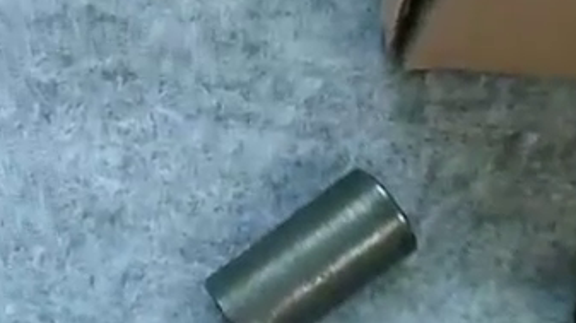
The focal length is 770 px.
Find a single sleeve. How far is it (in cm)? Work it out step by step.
Position in the image: (311, 260)
Edges: (228, 320), (395, 201)
Size in the image = √((395 - 228)² + (320 - 201)²) = 205 px
Physical size ≈ 3.3 cm
Depth = focal length × physical size / size in the image = 770 × 3.3 / 205 = 12.4 cm
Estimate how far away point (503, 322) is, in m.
0.14
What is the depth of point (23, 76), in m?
0.14
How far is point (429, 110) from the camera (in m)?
0.14
